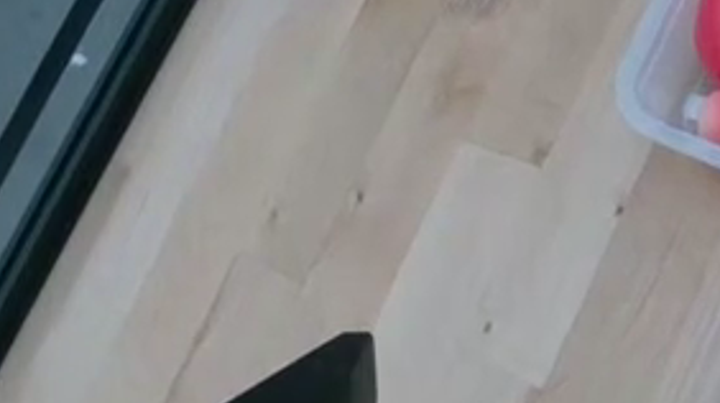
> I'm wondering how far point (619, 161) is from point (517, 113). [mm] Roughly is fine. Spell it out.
Sixty millimetres.
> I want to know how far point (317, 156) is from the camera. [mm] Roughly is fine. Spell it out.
Four hundred sixty-one millimetres.
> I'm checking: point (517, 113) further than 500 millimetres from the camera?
Nope.
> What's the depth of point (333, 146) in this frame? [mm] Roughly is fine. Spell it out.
Four hundred fifty-eight millimetres.
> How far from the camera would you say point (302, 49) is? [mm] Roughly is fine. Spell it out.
Four hundred eighty-six millimetres.
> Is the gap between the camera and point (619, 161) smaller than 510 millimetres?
Yep.
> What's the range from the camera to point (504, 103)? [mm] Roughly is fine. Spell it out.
Four hundred twenty millimetres.
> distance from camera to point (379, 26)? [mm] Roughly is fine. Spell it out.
Four hundred sixty-eight millimetres.
